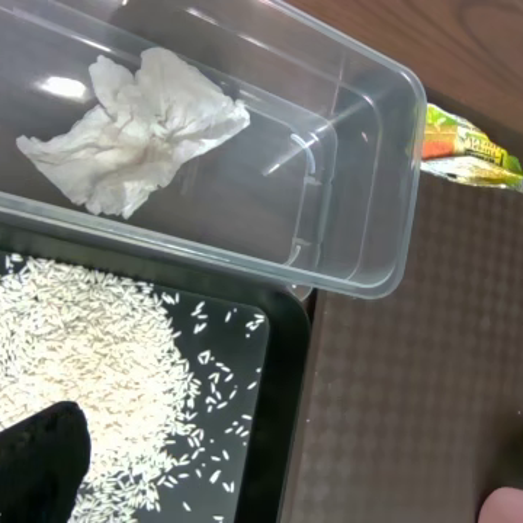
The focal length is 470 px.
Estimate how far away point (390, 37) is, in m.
0.399
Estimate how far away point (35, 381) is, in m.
0.255
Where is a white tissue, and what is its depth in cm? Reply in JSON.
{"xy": [163, 116], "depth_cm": 27.2}
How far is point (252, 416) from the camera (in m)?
0.310
